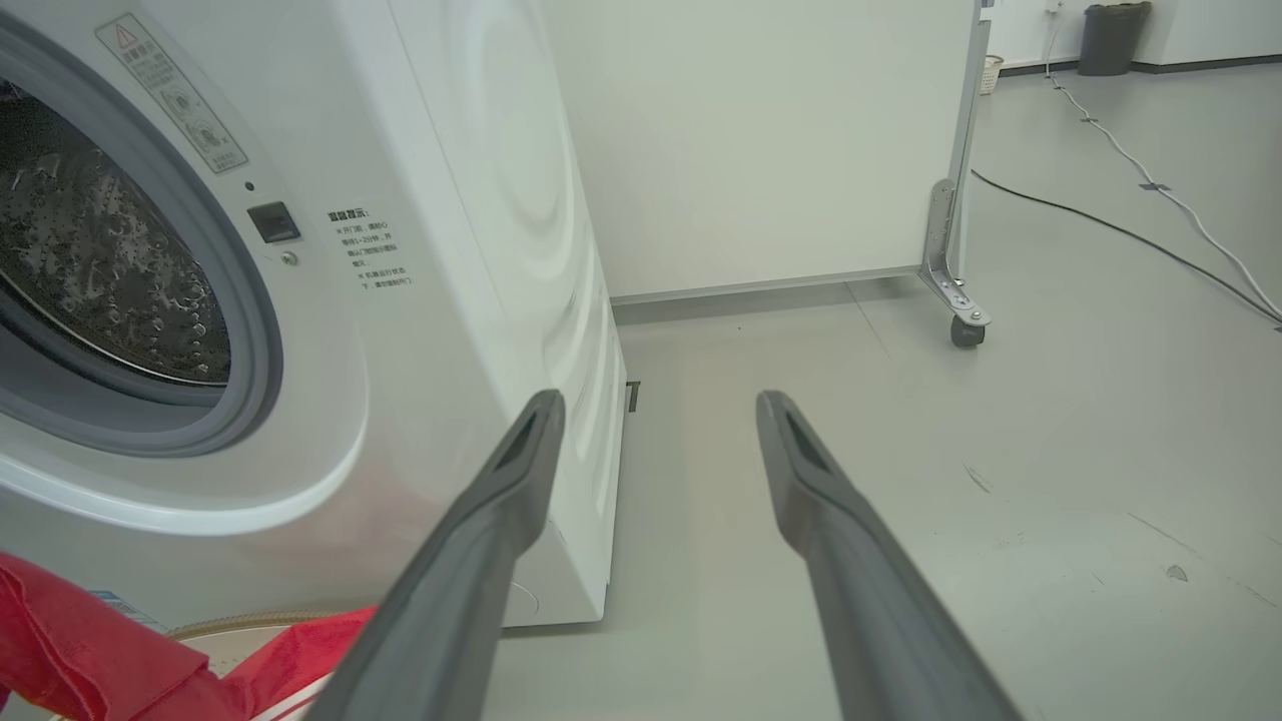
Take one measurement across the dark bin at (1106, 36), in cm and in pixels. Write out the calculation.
Actual span ≈ 21.1 cm
Edge pixels: (1084, 34), (1138, 41)
Span in pixels = √((1138 - 1084)² + (41 - 34)²) = 54 px
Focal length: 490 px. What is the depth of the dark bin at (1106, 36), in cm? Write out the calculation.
Distance = focal length · actual span / span in pixels = 490 · 21.1 / 54 = 191.5 cm
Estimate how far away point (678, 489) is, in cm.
63.5
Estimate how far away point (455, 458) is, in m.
0.340
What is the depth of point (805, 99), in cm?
70.2
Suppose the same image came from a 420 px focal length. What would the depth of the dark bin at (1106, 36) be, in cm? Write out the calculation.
Distance = focal length · actual span / span in pixels = 420 · 21.1 / 54 = 164.1 cm
